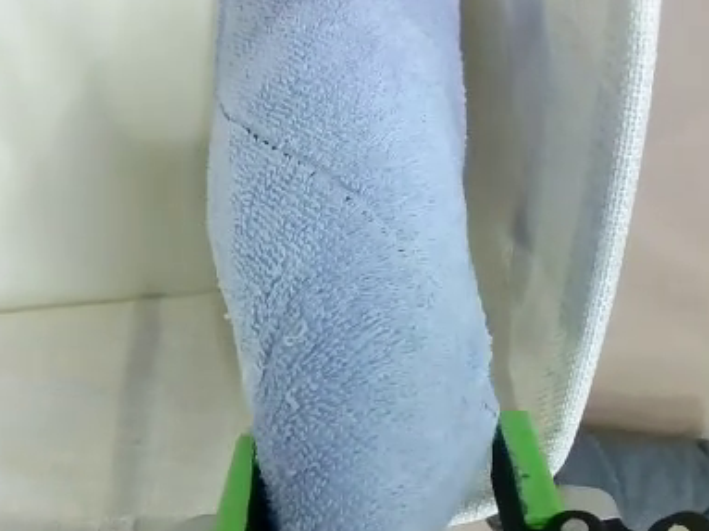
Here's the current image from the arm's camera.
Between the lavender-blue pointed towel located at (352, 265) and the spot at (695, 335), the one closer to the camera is the lavender-blue pointed towel located at (352, 265).
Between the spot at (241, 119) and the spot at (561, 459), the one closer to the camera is the spot at (241, 119).
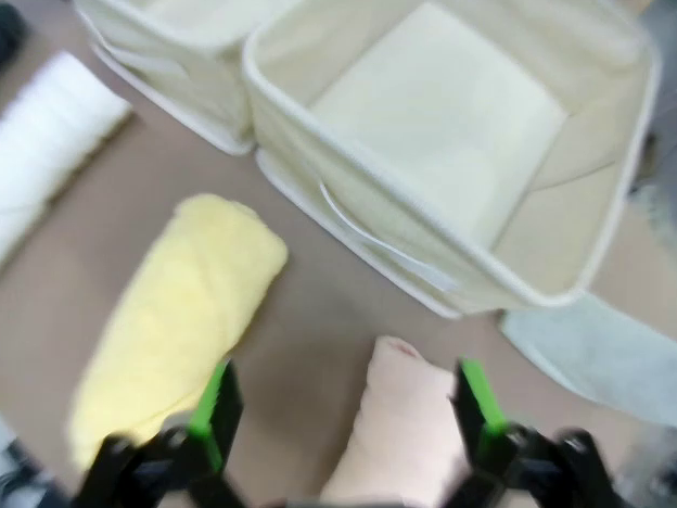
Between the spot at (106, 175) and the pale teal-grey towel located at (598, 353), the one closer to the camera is the pale teal-grey towel located at (598, 353).
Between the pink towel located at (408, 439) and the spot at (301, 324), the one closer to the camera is the pink towel located at (408, 439).
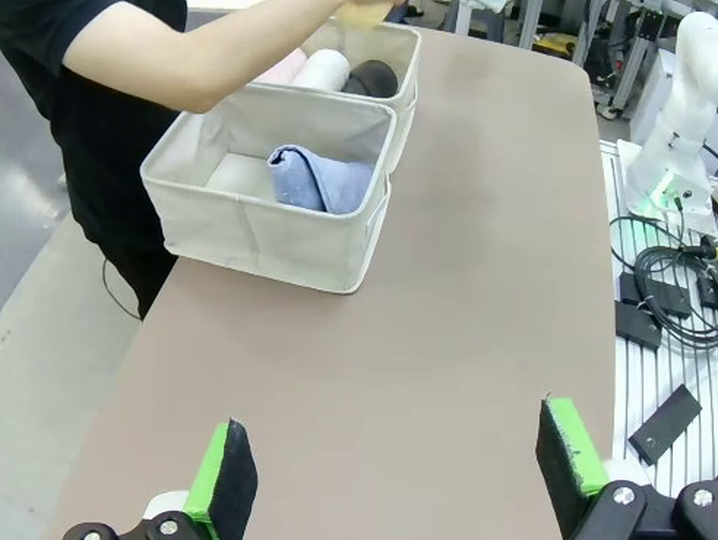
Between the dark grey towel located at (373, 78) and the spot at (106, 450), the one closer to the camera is the spot at (106, 450).
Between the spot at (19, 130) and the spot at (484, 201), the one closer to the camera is the spot at (484, 201).
